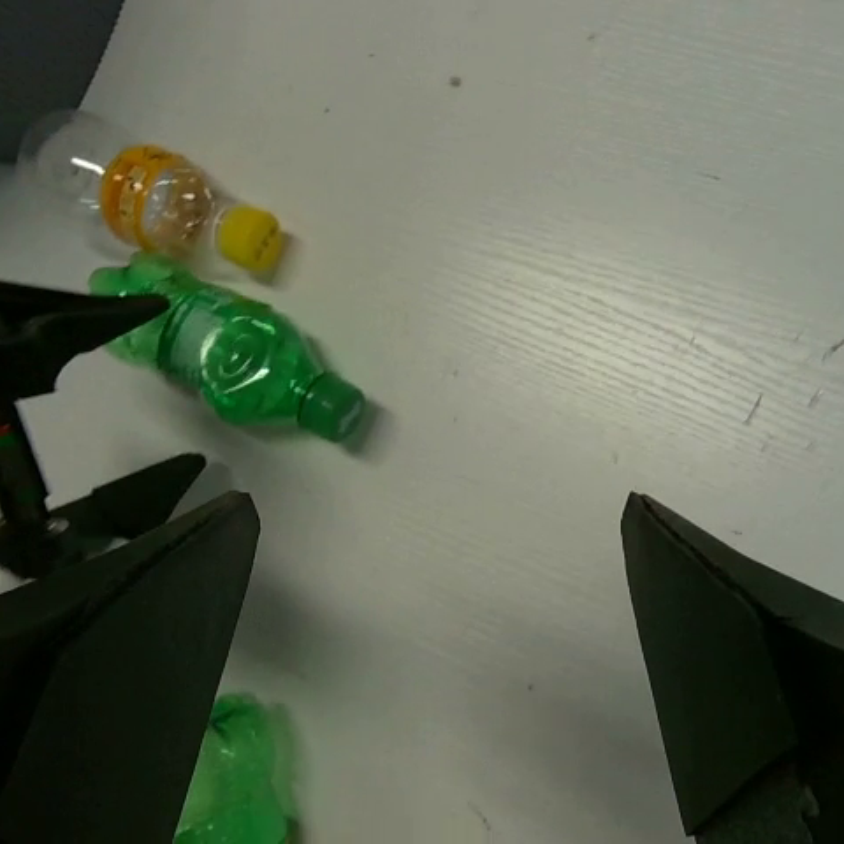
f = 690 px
**If the yellow-capped bottle located at (141, 192) were shoved to the right across the picture, would it head toward the middle or the edge?**
The middle.

**If y coordinates were measured upward from the bottom edge of the photo, which of the yellow-capped bottle located at (141, 192) or the green bottle located at (224, 343) would have the smaller y?**
The green bottle.

